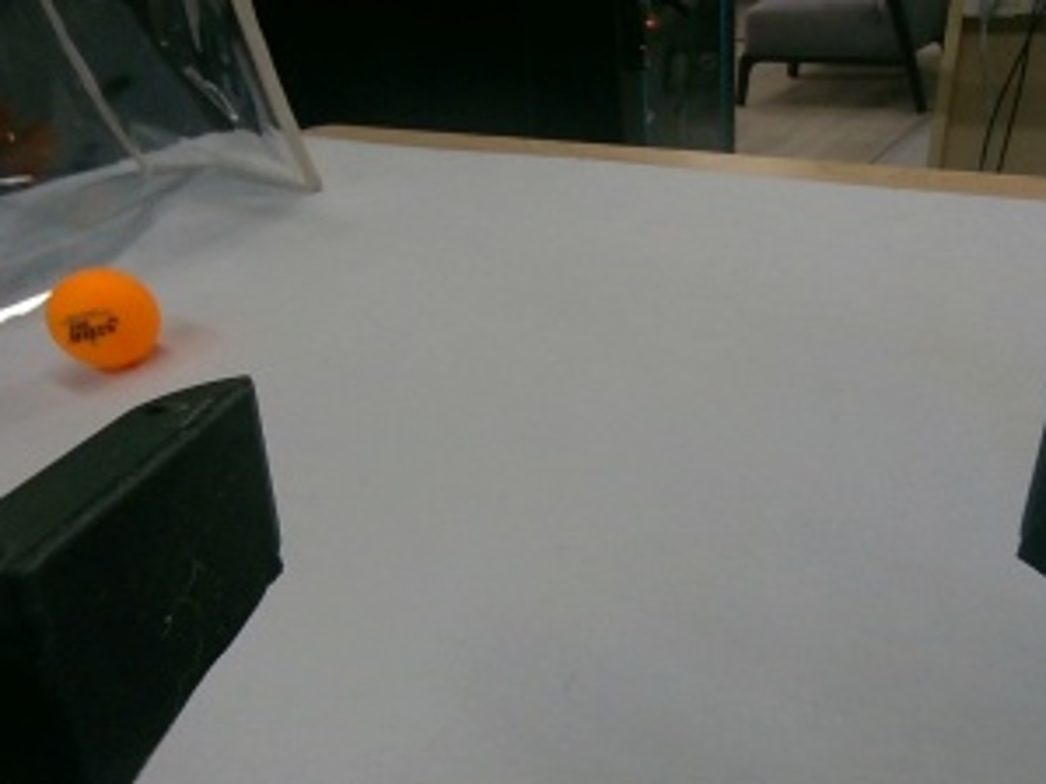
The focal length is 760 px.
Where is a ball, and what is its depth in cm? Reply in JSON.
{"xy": [106, 320], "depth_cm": 29.7}
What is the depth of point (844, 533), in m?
0.20
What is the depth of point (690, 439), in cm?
23.7
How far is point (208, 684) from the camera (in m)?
0.18
